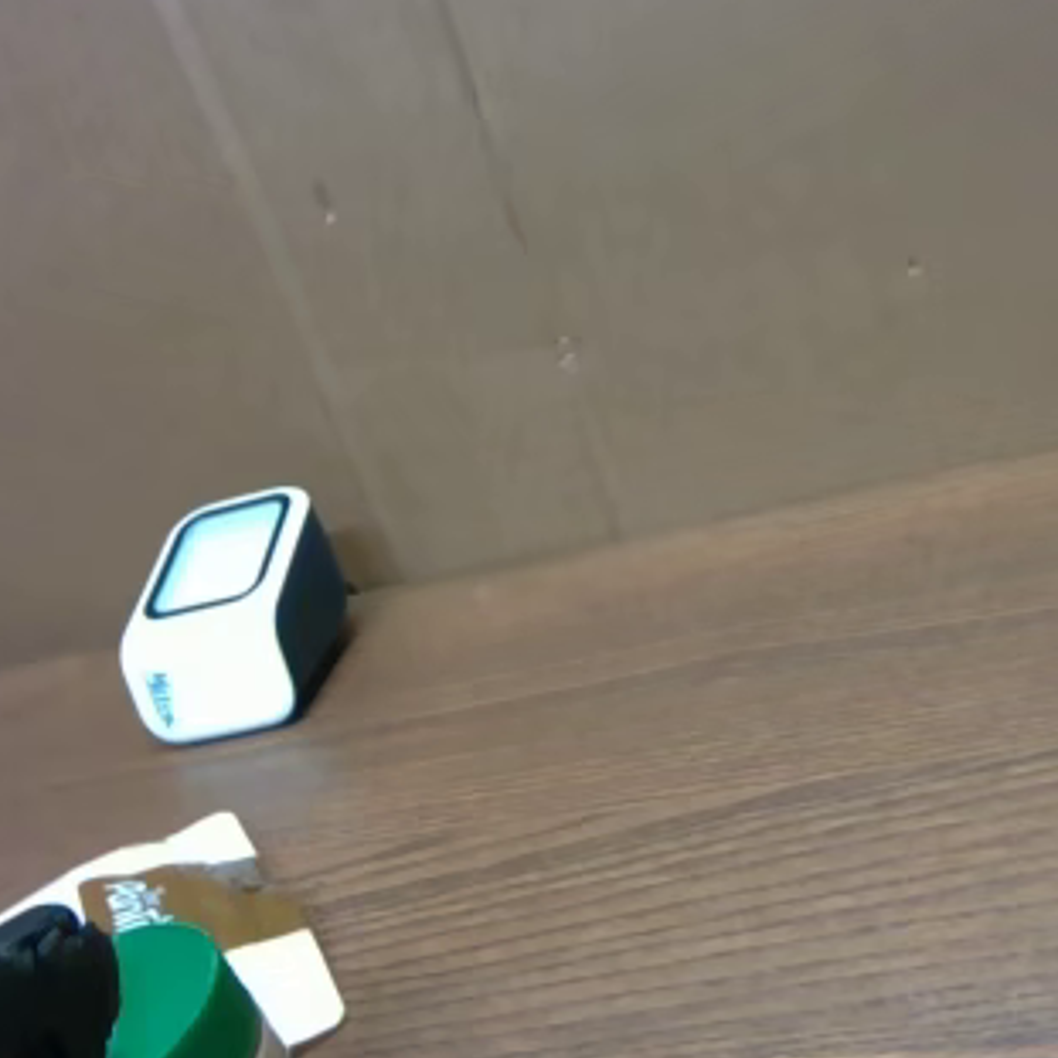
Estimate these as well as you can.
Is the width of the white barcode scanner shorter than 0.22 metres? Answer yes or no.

yes

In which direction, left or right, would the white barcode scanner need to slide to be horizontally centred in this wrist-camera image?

right

